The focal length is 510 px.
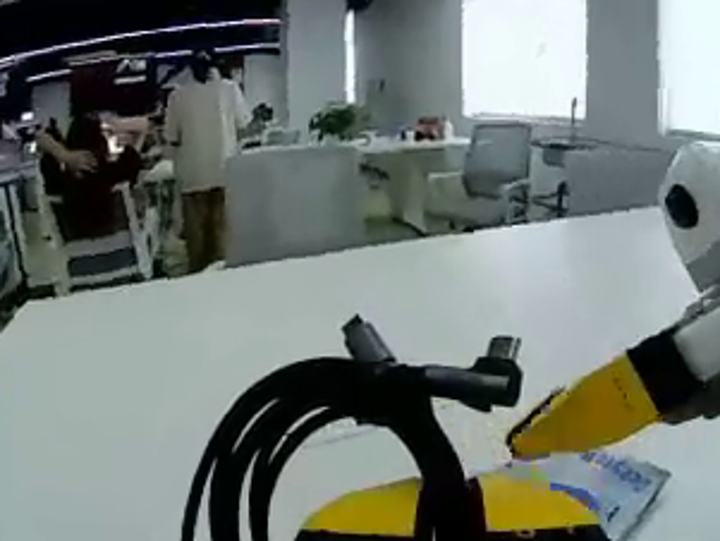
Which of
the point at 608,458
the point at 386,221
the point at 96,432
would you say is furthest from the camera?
the point at 386,221

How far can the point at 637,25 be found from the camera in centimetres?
238.1

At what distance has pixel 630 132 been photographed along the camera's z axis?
8.566ft

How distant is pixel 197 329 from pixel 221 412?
246mm

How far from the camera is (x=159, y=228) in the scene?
2.950 m

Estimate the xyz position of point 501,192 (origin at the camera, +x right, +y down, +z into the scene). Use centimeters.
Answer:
(84.7, -47.3, 294.4)

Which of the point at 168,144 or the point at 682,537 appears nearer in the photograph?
the point at 682,537

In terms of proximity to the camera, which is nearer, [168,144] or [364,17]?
[168,144]

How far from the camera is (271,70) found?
583.2cm

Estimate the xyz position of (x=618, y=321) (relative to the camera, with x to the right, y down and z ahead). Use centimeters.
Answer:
(36.7, 7.7, 65.3)

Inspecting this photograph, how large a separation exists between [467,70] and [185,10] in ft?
12.143

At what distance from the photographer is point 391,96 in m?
5.877

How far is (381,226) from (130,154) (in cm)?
257.9

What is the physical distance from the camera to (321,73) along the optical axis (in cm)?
556.6

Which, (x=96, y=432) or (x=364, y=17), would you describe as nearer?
(x=96, y=432)

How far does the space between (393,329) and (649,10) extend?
272.9 centimetres

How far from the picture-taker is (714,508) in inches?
11.91

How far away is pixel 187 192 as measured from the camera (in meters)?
2.700

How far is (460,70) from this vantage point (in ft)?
14.531

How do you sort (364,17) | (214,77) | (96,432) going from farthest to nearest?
1. (364,17)
2. (214,77)
3. (96,432)

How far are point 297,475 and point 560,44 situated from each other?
3.540 metres

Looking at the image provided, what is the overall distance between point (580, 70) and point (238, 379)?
3249 mm

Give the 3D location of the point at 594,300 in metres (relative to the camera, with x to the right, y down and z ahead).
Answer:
(0.364, 0.049, 0.728)
